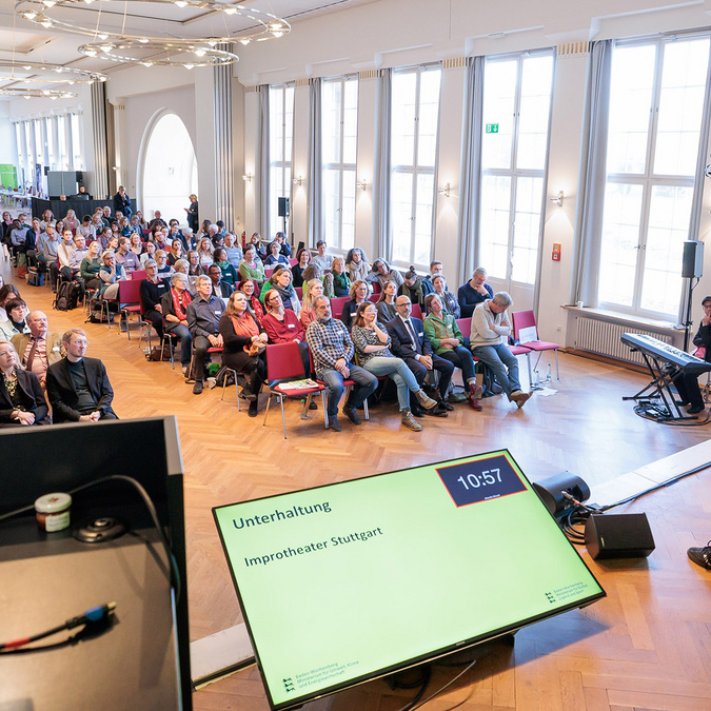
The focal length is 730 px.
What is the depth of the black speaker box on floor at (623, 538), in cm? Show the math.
Opposite edges: (584, 538), (652, 534)
Real size ≈ 28.9 cm
Size in the image = √((652 - 584)² + (538 - 534)²) = 68 px
Distance = focal length · real size / size in the image = 730 · 28.9 / 68 = 310.2 cm
